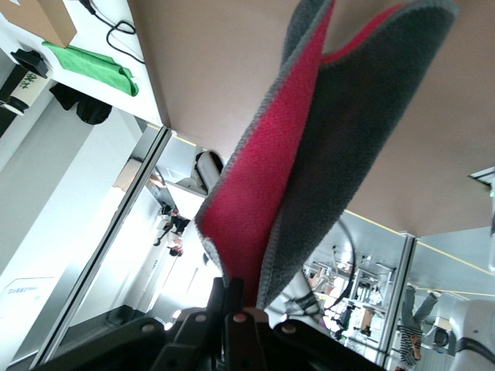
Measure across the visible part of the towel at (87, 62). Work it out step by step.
True size ≈ 33.2 cm
Edge pixels: (43, 45), (132, 81)
Size in pixels = sqrt((132 - 43)^2 + (81 - 45)^2) = 96 px
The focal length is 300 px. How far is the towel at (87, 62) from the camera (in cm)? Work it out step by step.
Depth = focal length * true size / size in pixels = 300 * 33.2 / 96 = 103.8 cm
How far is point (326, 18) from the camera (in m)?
0.15
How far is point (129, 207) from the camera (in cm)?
116.1
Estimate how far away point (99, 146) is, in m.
2.55
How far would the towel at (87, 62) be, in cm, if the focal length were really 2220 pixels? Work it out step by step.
Depth = focal length * true size / size in pixels = 2220 * 33.2 / 96 = 767.8 cm
